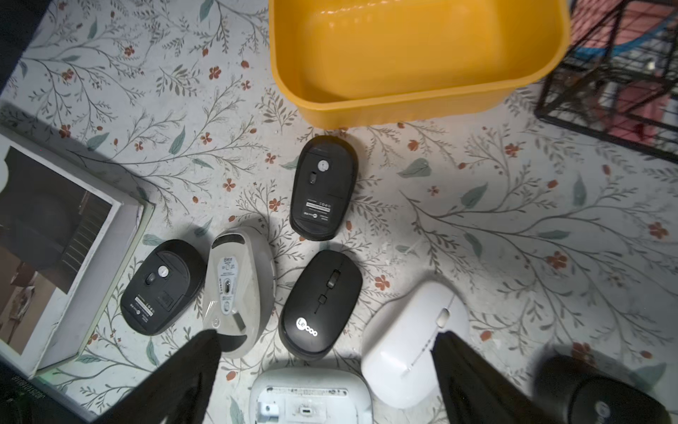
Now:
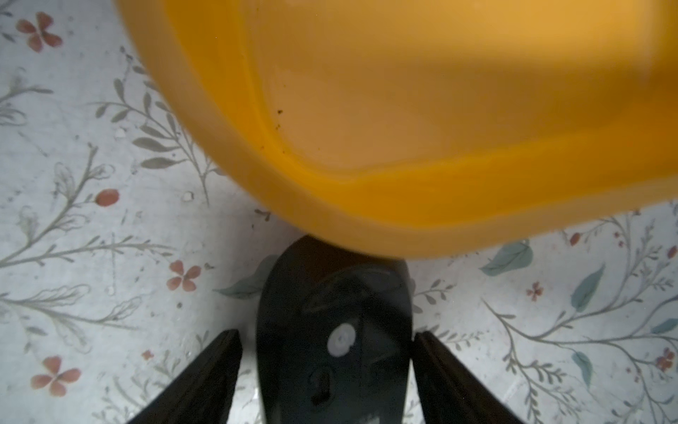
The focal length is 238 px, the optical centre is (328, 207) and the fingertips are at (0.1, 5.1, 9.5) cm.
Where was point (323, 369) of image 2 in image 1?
[315, 173]
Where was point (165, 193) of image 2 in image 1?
[269, 130]
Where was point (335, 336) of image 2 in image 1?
[321, 163]
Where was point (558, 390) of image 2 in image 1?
[453, 253]
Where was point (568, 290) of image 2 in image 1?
[458, 194]
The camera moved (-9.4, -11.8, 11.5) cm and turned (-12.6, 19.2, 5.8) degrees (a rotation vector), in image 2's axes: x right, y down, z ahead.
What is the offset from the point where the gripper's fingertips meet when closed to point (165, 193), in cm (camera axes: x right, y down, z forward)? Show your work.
Match in image 1: (269, 130)
Lens distortion: small, but non-square pixels can throw off triangulation
Depth by eye ≈ 9.2 cm
Right of the camera = (x − centre x) × depth ÷ focal length = (165 − 328) × 9.2 ÷ 238 = -6.3 cm
Down from the camera = (y − centre y) × depth ÷ focal length = (193 − 207) × 9.2 ÷ 238 = -0.5 cm
From the fingertips = (right, down, depth) − fingertips = (-6.3, -0.5, 9.2) − (0.1, 5.1, 9.5) = (-6.4, -5.6, -0.3) cm
If I closed now, would that point be between the fingertips? no
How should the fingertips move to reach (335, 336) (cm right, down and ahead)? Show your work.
Match in image 1: (321, 163)
Lens distortion: small
Corrected for the turn = (321, 163) rotated by (12.6, -19.2, -5.8) degrees = (225, 105)
Disparity in y = 105 − 336 = -231 px
Pixels from centre = 105 − 207 = -102 px
Depth = (focal length × move down − pixels from centre × move ahead) ÷ disparity = (238 × (-11.8) − (-102) × 11.5) ÷ (-231) = (-2808.4 − (-1173)) ÷ (-231) = -1635.4 ÷ (-231) = 7.1 cm
Right of the camera ≈ 0.2 cm
Down from the camera ≈ 3.6 cm
From the fingertips = (right, down, depth) − fingertips = (0.2, 3.6, 7.1) − (0.1, 5.1, 9.5) = (0.1, -1.5, -2.4) cm
If I closed now, would that point be between the fingertips? no
